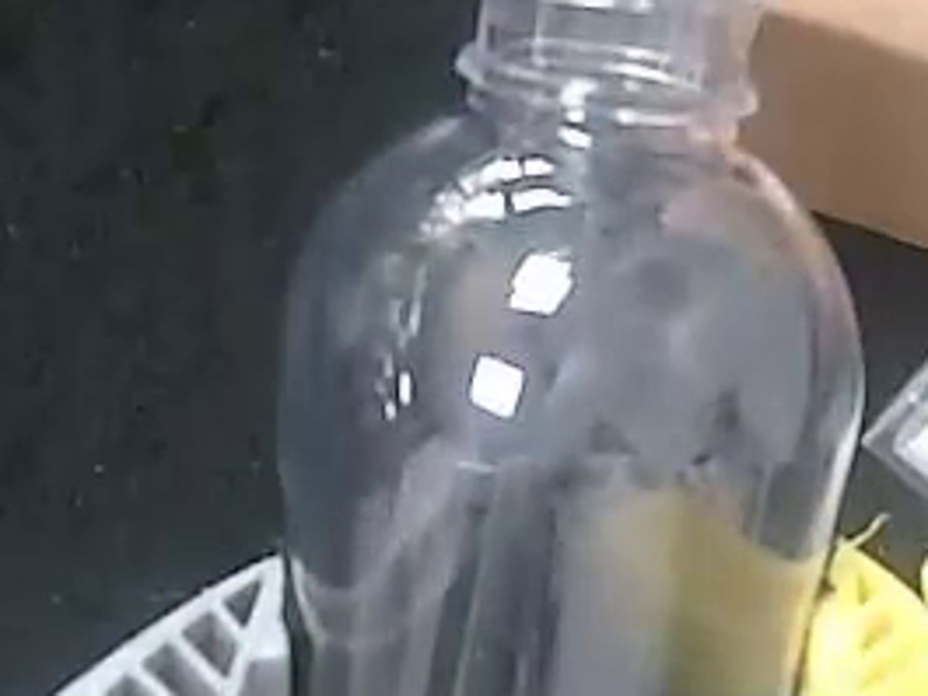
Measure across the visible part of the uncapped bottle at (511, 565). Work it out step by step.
Actual size ≈ 4.0 cm
Edges: (283, 563), (826, 568)
Size in pixels = √((826 − 283)² + (568 − 563)²) = 543 px
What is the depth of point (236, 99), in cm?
19.6
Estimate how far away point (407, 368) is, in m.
0.11
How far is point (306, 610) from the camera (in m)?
0.12
